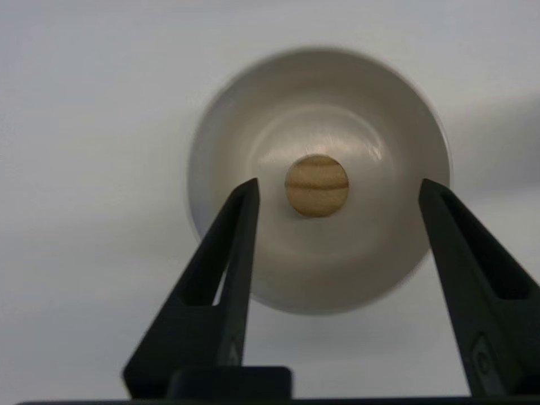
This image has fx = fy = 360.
1. I'm curious how wide the tan cork-like cylinder at column 317, row 186 is. Use centimeters. Format: JSON
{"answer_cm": 3.6}
2. Tell me how far into the scene the tan cork-like cylinder at column 317, row 186 sits, measured from the camera. Use centimeters. Format: JSON
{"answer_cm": 20.4}
